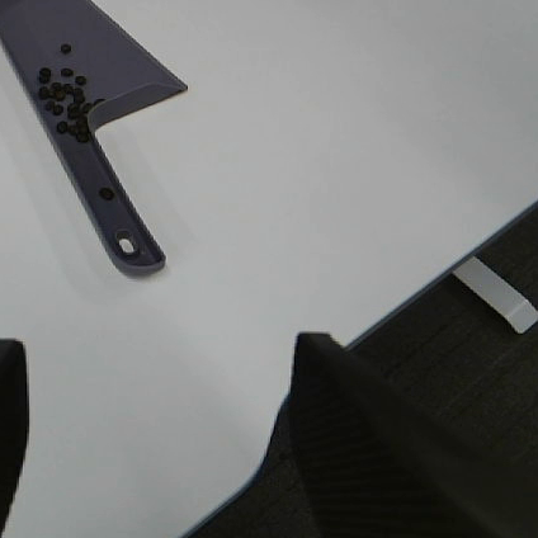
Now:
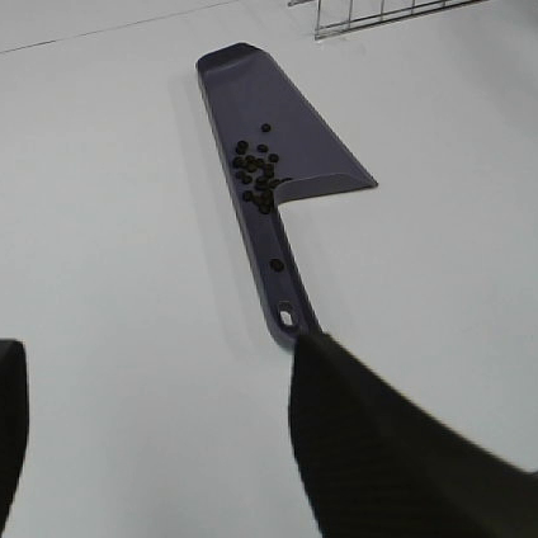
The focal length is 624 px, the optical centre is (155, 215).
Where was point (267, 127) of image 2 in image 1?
[66, 48]
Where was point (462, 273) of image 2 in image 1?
[279, 158]
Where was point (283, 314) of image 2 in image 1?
[123, 242]
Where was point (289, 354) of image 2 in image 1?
[138, 282]
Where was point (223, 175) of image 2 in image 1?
[32, 110]
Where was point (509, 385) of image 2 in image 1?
[336, 253]
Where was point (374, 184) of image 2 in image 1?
[185, 88]
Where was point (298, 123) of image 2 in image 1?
[97, 37]
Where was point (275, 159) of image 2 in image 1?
[83, 81]
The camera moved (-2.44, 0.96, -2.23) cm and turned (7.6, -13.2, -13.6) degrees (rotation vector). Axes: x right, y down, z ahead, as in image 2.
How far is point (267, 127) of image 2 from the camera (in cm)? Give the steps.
In image 1: (66, 48)
Lens distortion: small
With the camera's turn undone = (66, 48) rotated by (-7.6, 13.2, 13.6) degrees = (241, 135)
Shift in x = 241 - 267 = -26 px
Pixels from centre = 241 - 155 = 86 px
Depth = (focal length * move right - pixels from centre * move ahead) / shift = (624 * (-2.44) - 86 * (-2.23)) / (-26) = (-1522.56 - (-191.78)) / (-26) = -1330.78 / (-26) = 51.2 cm
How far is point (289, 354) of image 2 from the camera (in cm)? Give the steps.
In image 1: (138, 282)
Lens distortion: small
With the camera's turn undone = (138, 282) rotated by (-7.6, 13.2, 13.6) degrees = (257, 380)
Shift in x = 257 - 289 = -32 px
Pixels from centre = 257 - 155 = 102 px
Depth = (focal length * move right - pixels from centre * move ahead) / shift = (624 * (-2.44) - 102 * (-2.23)) / (-32) = (-1522.56 - (-227.46)) / (-32) = -1295.1 / (-32) = 40.5 cm
